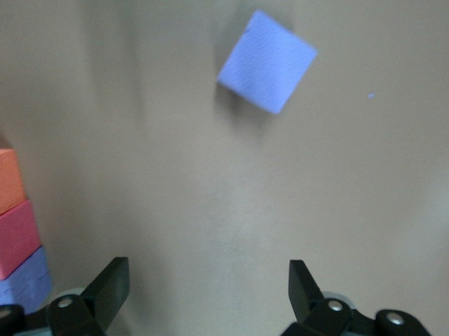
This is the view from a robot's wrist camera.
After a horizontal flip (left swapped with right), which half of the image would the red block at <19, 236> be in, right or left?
Right.
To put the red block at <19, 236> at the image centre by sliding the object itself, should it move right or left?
Right.
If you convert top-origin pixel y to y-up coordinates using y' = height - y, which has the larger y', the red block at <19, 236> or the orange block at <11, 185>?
The orange block.
